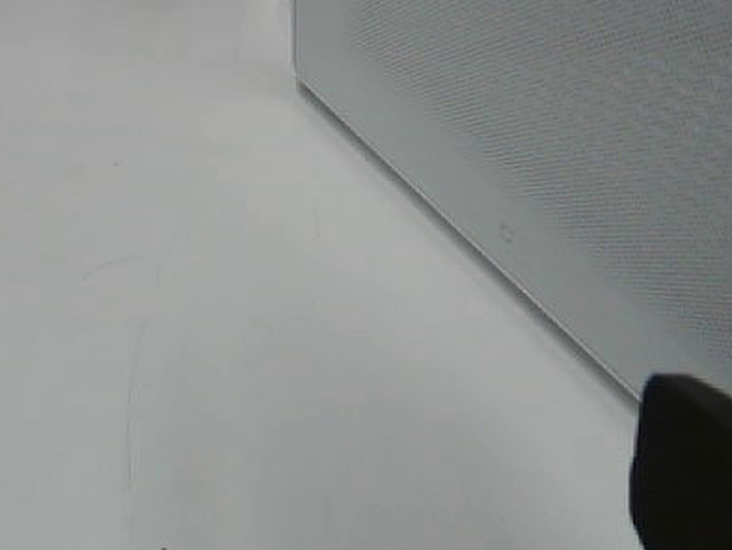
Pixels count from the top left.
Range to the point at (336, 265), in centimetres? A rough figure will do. Somewhere near 46 cm.
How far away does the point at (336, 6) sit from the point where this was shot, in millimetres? I'd estimate 465 mm.
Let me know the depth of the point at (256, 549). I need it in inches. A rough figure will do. It's roughly 14 in from the lens.
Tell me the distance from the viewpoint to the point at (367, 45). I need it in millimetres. Approximately 458 mm.
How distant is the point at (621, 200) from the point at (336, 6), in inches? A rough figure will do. ~7 in
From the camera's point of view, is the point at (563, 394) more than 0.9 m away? no
